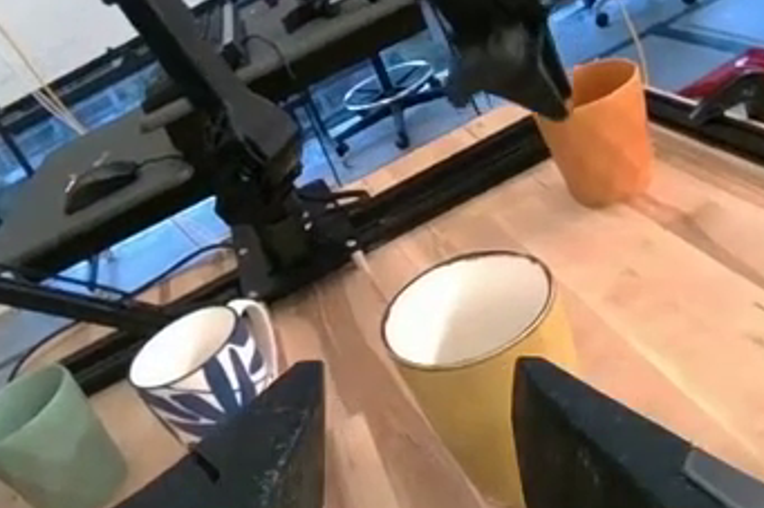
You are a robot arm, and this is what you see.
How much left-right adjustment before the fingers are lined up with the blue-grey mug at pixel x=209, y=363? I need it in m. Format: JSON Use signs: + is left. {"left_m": 0.10}
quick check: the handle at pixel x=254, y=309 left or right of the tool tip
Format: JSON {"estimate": "left"}
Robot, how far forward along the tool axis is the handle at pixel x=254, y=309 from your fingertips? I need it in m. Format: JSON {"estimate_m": 0.40}
